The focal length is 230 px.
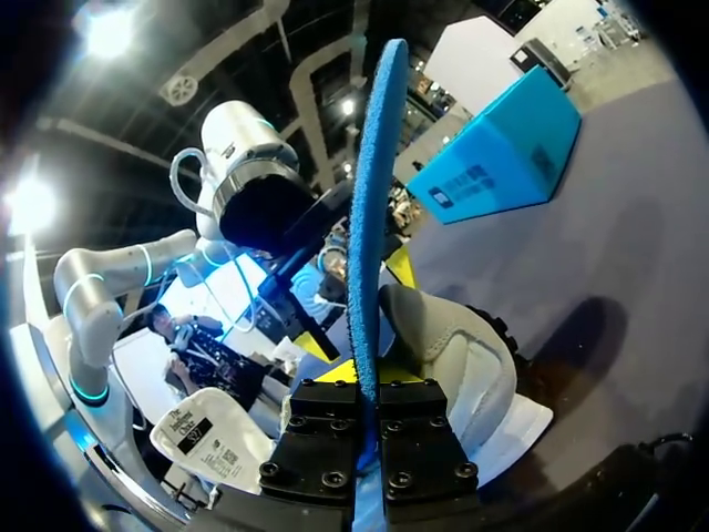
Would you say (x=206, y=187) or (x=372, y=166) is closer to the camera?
(x=372, y=166)

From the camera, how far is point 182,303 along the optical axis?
1.409 meters

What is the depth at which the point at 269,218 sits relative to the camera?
17.0cm

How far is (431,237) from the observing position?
60.4cm

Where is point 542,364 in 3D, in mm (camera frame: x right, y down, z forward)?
(122, 65, 123)

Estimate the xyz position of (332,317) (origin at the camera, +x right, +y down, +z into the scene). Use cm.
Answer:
(-51.6, 62.6, 318.5)

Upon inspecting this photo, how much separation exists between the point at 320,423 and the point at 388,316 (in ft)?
0.203

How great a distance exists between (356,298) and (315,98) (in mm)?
6992

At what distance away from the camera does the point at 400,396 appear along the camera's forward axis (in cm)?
7.6

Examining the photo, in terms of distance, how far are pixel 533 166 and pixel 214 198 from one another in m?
0.349

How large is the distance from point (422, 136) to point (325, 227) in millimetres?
7533

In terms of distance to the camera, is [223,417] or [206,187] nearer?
[223,417]

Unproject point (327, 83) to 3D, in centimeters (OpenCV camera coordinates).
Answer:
(-116.5, -516.3, 476.0)

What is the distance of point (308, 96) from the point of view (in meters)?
4.776

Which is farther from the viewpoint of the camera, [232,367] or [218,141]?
[232,367]

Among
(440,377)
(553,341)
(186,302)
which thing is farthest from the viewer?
(186,302)

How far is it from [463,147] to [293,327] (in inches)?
12.80

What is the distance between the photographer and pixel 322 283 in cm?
265.8

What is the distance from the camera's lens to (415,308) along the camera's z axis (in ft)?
0.366

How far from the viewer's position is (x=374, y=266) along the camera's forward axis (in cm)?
7.5

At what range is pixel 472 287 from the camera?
27.7 cm

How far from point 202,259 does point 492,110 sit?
670 mm

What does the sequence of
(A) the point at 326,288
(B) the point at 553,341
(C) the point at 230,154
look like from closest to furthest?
(B) the point at 553,341
(C) the point at 230,154
(A) the point at 326,288
